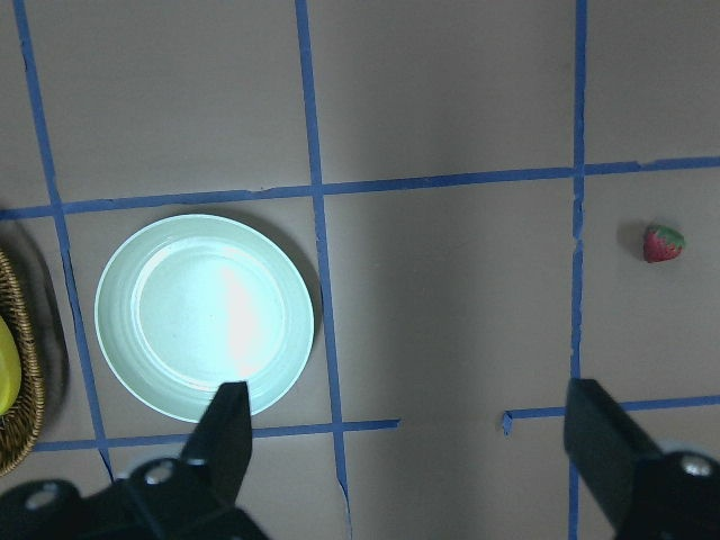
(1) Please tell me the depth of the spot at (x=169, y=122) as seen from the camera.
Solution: 45.9 cm
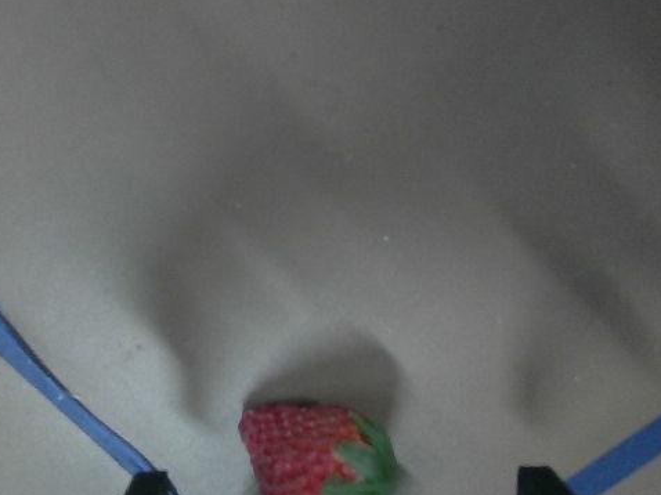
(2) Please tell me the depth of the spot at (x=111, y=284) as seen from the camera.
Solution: 15.0 cm
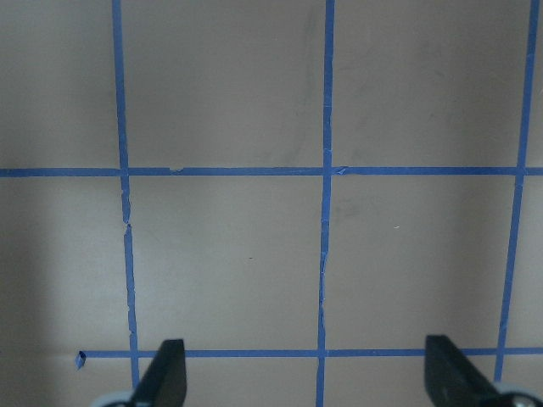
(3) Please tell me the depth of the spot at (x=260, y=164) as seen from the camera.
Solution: 47.4 cm
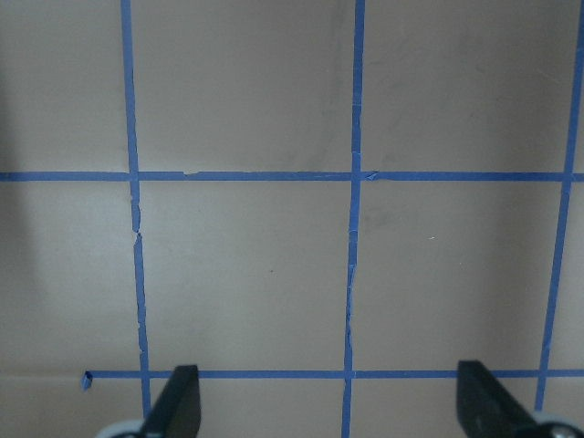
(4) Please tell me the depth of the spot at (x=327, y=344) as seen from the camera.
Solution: 50.1 cm
